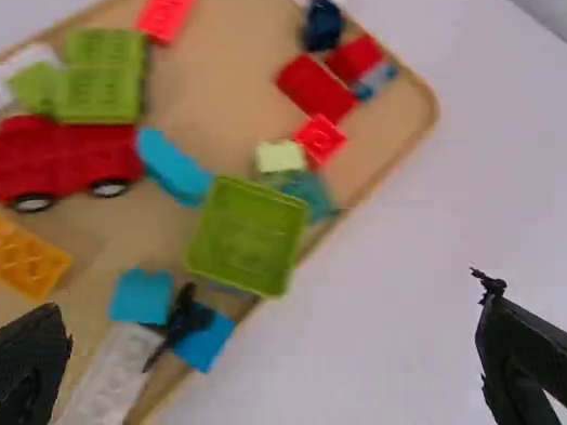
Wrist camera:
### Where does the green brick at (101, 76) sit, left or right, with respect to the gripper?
left

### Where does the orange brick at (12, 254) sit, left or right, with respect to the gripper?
left

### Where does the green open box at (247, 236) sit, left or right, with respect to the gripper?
left

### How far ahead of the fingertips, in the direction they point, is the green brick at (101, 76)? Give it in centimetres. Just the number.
22.1

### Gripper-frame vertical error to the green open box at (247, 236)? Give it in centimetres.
8.8 down

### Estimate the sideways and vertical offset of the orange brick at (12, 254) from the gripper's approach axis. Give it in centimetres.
15.6 left, 8.4 down

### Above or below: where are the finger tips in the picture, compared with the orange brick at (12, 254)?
below

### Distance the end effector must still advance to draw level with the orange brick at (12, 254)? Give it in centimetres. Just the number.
13.4

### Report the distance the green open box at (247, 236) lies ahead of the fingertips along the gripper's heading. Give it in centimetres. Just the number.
15.9

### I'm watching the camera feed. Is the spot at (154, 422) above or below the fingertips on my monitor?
below

